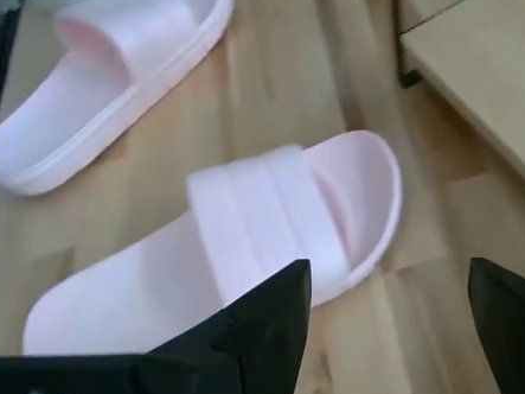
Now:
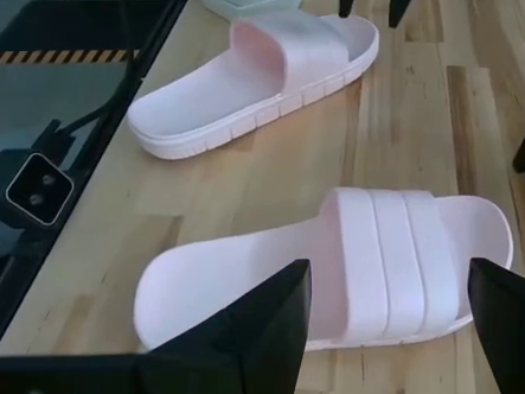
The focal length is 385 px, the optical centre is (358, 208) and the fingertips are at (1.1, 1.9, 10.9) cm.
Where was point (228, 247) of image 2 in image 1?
[113, 267]
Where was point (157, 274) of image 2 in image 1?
[43, 318]
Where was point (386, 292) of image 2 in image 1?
[258, 264]
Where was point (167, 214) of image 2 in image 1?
[57, 250]
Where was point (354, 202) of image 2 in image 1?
[207, 184]
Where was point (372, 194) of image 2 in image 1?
[228, 168]
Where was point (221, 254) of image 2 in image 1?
[107, 276]
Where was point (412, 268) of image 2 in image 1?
[284, 233]
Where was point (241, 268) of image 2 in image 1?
[131, 285]
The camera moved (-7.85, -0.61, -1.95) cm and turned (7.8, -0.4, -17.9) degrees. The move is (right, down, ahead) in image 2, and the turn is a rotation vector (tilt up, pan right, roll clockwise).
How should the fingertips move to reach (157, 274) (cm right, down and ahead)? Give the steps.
Same point in image 1: (43, 318)
Lens distortion: small
Without the rotation = (43, 318) rotated by (-7.8, 0.4, 17.9) degrees = (11, 269)
Disparity in x = 11 − 157 = -146 px
Pixels from centre = 11 − 358 = -347 px
Depth = (focal length × move right − pixels from centre × move ahead) / disparity = (385 × (-7.85) − (-347) × (-1.95)) / (-146) = (-3022.25 − 676.65) / (-146) = -3698.9 / (-146) = 25.3 cm
Right of the camera ≈ -13.4 cm
Down from the camera ≈ 4.4 cm
Offset = (right, down, depth) − fingertips = (-13.4, 4.4, 25.3) − (1.1, 1.9, 10.9) = (-14.5, 2.5, 14.4) cm
Would closing now pinch that exact spot? no
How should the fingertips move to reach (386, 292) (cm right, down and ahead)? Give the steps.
Same point in image 1: (258, 264)
Lens distortion: small
Without the rotation = (258, 264) rotated by (-7.8, 0.4, 17.9) degrees = (238, 284)
Disparity in x = 238 − 386 = -148 px
Pixels from centre = 238 − 358 = -120 px
Depth = (focal length × move right − pixels from centre × move ahead) / disparity = (385 × (-7.85) − (-120) × (-1.95)) / (-148) = (-3022.25 − 234) / (-148) = -3256.25 / (-148) = 22.0 cm
Right of the camera = (x − centre x) × depth / focal length = (386 − 358) × 22.0 / 385 = 1.6 cm
Down from the camera = (y − centre y) × depth / focal length = (292 − 208) × 22.0 / 385 = 4.8 cm
Offset = (right, down, depth) − fingertips = (1.6, 4.8, 22.0) − (1.1, 1.9, 10.9) = (0.5, 2.9, 11.1) cm
Would closing now pinch that exact spot? no
